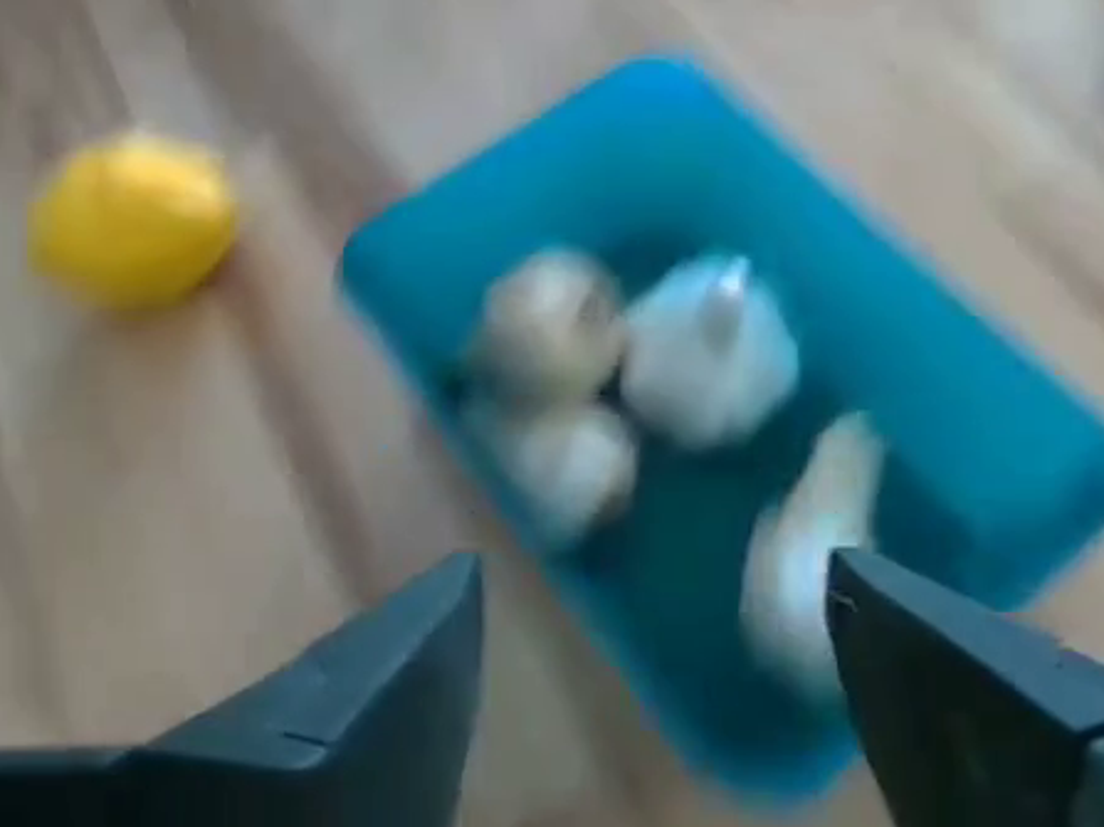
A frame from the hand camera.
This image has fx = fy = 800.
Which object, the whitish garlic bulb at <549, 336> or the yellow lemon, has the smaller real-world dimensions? whitish garlic bulb
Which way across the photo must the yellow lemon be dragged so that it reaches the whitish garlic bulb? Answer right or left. right
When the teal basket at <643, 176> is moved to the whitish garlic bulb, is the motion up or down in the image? down
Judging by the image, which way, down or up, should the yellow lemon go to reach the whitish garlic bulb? down
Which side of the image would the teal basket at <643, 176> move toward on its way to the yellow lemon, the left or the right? left
